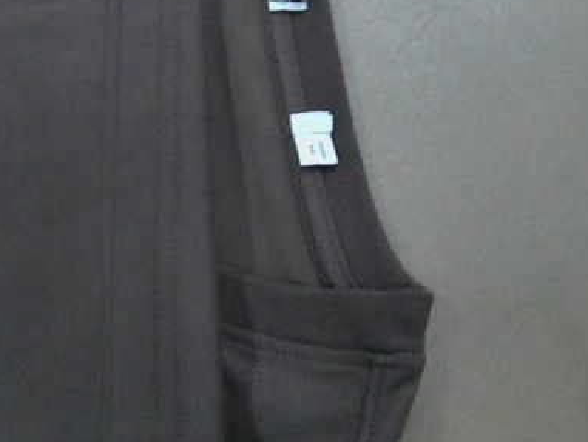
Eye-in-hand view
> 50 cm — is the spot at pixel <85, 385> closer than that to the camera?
Yes.
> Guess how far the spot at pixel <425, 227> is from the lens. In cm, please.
Roughly 22.7 cm.
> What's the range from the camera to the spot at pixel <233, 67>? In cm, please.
Roughly 24.1 cm.
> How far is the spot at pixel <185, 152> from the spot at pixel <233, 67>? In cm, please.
Roughly 3.5 cm.
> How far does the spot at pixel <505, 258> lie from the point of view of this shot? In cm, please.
Roughly 22.4 cm.
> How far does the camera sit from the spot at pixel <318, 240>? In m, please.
Roughly 0.223 m.
